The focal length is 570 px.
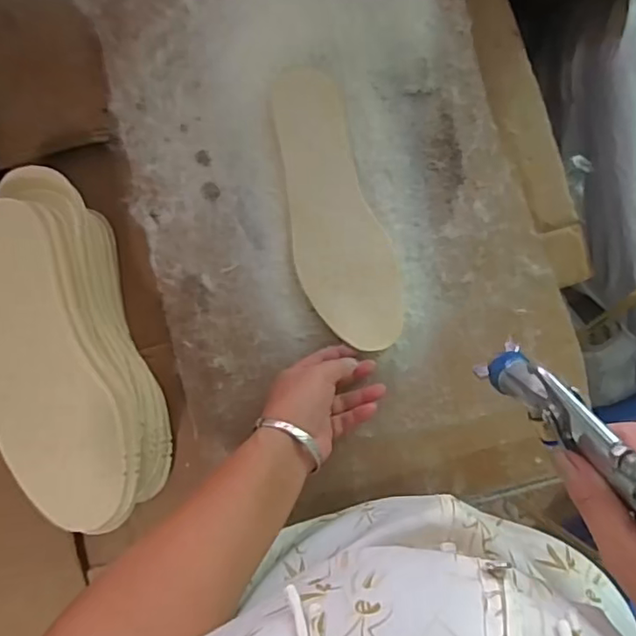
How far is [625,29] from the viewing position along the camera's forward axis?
56.9cm

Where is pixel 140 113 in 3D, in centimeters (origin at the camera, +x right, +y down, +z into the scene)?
(-16.4, -19.0, 55.5)

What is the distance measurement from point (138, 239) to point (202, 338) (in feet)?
0.38

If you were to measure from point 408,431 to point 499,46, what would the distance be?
398 millimetres

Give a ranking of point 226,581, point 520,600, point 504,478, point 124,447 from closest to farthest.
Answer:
point 520,600 < point 226,581 < point 124,447 < point 504,478

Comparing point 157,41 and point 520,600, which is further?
point 157,41

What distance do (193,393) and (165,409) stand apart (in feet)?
0.10

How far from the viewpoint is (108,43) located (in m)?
0.56

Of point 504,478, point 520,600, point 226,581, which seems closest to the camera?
point 520,600

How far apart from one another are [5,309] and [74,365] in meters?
0.07

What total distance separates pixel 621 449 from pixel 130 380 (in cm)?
39.1

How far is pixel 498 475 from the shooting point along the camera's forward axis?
0.55m

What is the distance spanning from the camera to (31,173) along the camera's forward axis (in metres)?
0.50

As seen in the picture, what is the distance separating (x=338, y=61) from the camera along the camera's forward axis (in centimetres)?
55.6

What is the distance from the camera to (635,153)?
58.2 centimetres

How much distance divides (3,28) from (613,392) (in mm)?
817

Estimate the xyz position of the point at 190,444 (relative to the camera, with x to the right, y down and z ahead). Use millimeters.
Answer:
(-120, 122, 556)

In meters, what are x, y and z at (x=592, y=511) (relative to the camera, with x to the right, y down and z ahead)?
(0.143, 0.101, 0.287)

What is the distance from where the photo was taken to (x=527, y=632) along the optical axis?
0.24m

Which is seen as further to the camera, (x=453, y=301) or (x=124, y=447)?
(x=453, y=301)

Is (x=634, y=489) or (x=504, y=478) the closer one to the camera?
(x=634, y=489)

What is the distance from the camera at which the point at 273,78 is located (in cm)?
54.8

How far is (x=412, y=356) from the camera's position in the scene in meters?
0.55
